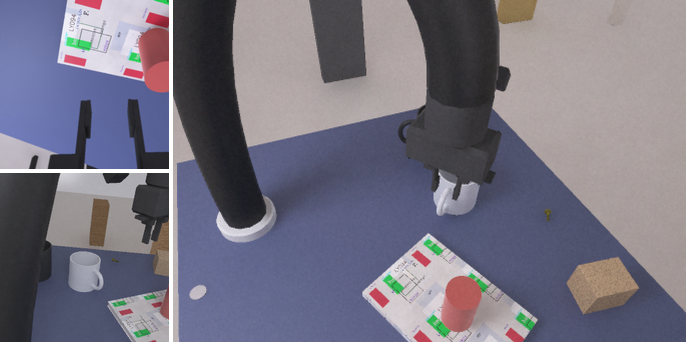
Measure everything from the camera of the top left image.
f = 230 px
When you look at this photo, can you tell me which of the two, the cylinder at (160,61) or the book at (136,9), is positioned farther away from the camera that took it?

The book.

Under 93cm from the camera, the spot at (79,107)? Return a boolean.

True

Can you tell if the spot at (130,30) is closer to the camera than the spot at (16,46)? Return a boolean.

True

